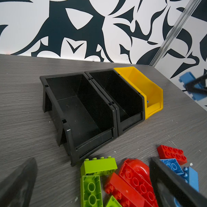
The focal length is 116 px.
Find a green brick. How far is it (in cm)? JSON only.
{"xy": [98, 165], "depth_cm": 21.3}
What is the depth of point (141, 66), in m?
0.74
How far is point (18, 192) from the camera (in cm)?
7.8
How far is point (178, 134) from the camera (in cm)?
38.5
